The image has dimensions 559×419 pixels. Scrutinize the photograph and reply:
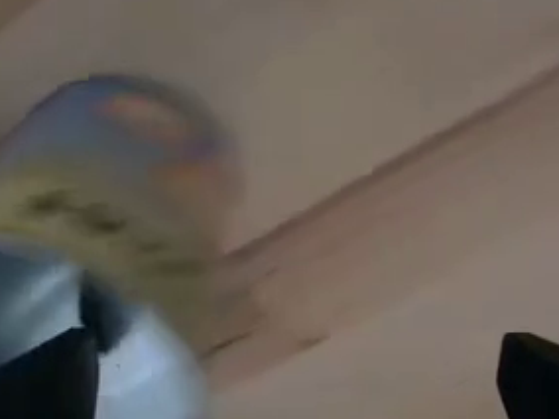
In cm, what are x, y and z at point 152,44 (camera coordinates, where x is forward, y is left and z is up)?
(17.9, 3.6, 4.6)

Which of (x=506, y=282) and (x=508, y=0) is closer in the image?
(x=508, y=0)

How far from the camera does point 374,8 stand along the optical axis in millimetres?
176

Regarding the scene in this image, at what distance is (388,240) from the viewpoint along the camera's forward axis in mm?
207

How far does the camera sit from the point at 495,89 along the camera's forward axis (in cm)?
18.6

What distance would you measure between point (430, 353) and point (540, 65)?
0.10m

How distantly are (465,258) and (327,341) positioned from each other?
0.06m

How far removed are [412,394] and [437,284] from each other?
0.159 ft

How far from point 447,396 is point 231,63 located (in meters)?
0.14

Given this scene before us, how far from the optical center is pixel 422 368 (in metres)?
0.23

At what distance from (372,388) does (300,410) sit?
2.9cm

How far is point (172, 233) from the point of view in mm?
129

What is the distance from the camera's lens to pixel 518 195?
7.92 inches

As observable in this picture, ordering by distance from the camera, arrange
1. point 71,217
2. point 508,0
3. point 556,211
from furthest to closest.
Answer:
point 556,211
point 508,0
point 71,217

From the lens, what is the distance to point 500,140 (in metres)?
0.19

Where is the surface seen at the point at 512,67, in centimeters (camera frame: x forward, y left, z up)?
(18.4, -6.5, 3.9)

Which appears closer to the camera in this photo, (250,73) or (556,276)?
(250,73)

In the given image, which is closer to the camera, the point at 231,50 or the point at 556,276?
the point at 231,50

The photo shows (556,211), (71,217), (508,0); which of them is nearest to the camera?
(71,217)

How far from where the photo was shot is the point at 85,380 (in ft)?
0.32

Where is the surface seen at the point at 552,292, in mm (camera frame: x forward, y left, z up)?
(216, -91, -28)

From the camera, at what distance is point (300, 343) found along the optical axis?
8.83 inches

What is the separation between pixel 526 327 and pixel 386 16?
0.12 meters
